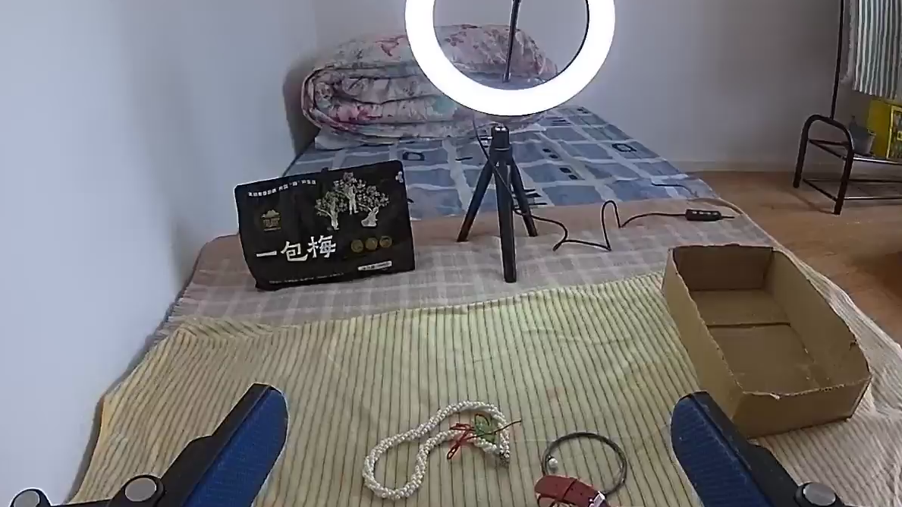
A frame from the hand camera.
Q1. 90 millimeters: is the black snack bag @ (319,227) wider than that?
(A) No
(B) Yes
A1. (B) Yes

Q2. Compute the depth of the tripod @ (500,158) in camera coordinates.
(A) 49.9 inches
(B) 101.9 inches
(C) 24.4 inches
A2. (C) 24.4 inches

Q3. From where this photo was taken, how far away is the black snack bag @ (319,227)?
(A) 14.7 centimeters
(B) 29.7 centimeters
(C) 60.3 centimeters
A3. (C) 60.3 centimeters

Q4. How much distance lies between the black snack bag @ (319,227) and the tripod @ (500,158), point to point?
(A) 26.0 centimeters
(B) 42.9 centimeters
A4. (A) 26.0 centimeters

